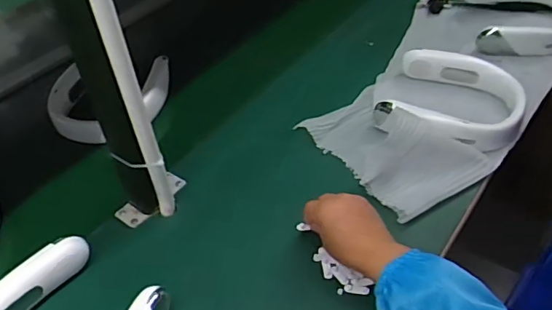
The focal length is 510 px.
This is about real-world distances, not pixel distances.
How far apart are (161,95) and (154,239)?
0.990 feet

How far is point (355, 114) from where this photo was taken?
0.81 metres

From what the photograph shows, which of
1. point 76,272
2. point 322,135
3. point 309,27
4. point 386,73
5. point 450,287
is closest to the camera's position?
point 450,287

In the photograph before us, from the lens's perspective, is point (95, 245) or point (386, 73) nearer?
point (95, 245)

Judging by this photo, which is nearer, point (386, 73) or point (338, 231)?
point (338, 231)

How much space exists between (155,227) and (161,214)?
0.079ft

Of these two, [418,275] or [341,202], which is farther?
[341,202]

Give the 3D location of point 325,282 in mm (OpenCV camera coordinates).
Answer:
(60, 154, 615)

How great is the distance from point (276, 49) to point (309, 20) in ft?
0.38

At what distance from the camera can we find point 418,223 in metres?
0.65

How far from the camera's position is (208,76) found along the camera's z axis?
3.138 ft

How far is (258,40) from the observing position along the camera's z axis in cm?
99.5

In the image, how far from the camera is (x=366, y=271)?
0.54 m

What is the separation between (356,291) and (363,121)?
0.990ft

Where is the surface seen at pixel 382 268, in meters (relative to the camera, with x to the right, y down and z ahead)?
(0.110, 0.118, 0.526)

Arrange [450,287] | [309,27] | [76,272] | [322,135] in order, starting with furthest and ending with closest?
[309,27] > [322,135] > [76,272] > [450,287]

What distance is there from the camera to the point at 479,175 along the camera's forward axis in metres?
0.69

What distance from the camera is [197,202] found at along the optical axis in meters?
0.73

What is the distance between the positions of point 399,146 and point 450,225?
0.398 ft

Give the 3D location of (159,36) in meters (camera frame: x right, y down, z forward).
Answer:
(-0.265, -0.270, 1.162)

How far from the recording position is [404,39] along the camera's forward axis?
95.5cm

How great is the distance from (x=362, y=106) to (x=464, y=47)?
0.747 ft

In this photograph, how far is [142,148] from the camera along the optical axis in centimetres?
63.4
